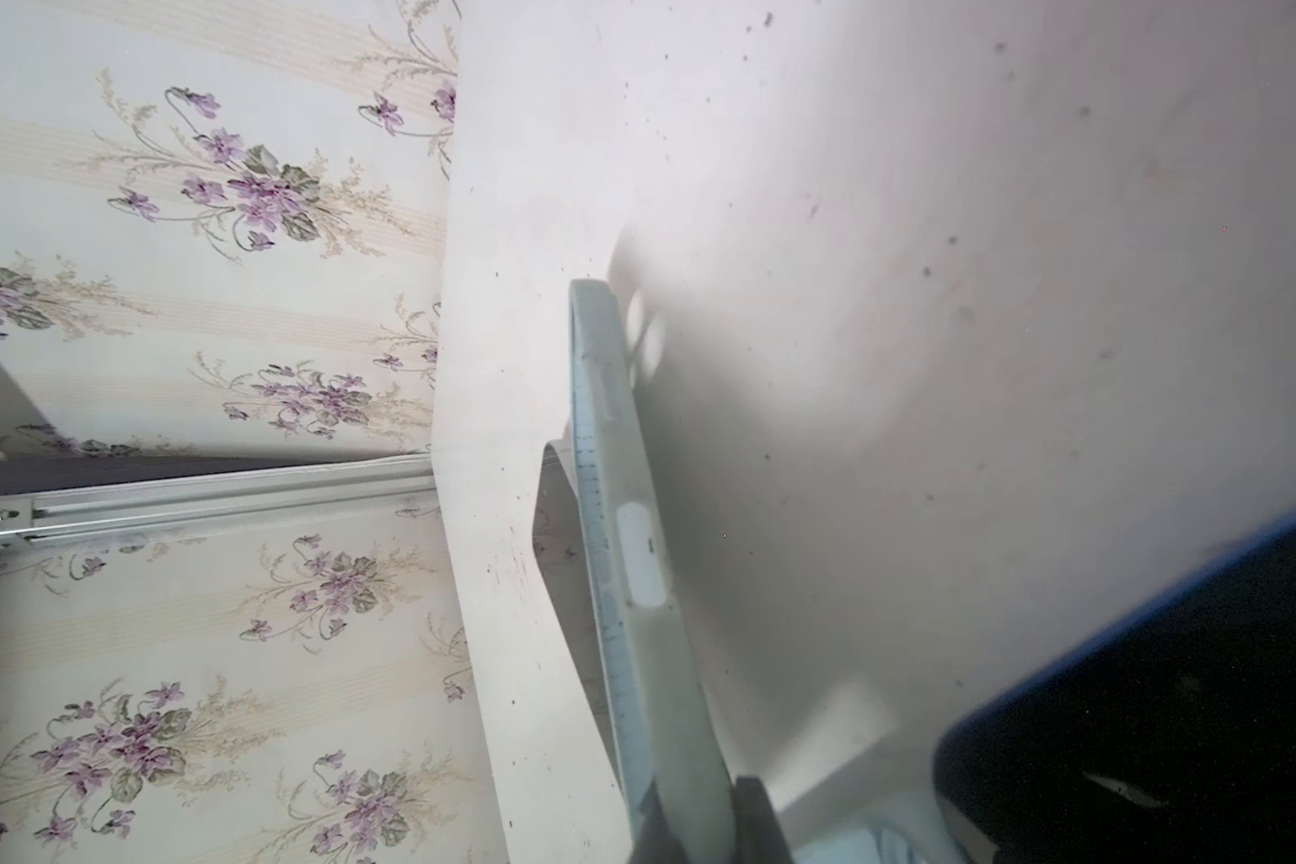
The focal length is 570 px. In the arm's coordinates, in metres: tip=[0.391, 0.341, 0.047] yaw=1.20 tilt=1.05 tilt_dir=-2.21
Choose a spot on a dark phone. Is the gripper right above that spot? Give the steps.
Dark phone: pixel (1239, 725)
Going straight down, the gripper lands at: (856, 728)
Error right in the picture: about 0.055 m
Error up in the picture: about 0.036 m
Picture right, in the arm's axes = (cos(yaw), sin(yaw)) = (cos(1.20), sin(1.20)) = (0.362, 0.932)
Picture up, in the arm's axes = (-sin(yaw), cos(yaw)) = (-0.932, 0.362)
Move = error right * picture right + error up * picture up = 0.055 * (0.362, 0.932) + 0.036 * (-0.932, 0.362) = (-0.014, 0.064) m
Goal = tip + move = (0.391, 0.341) + (-0.014, 0.064) = (0.377, 0.405) m
Distance to move = sqrt((-0.014)^2 + 0.064^2) = 0.066 m
Lined up (within 0.02 m)? 0.066 >= 0.02, so no
